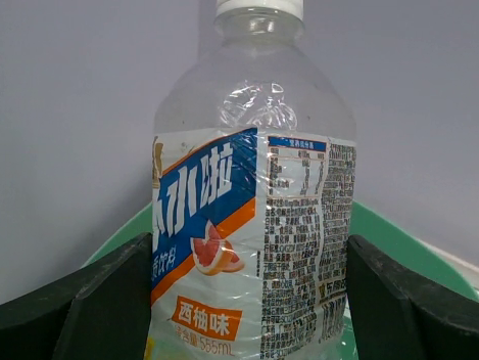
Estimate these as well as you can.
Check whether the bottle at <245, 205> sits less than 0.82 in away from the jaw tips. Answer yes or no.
No.
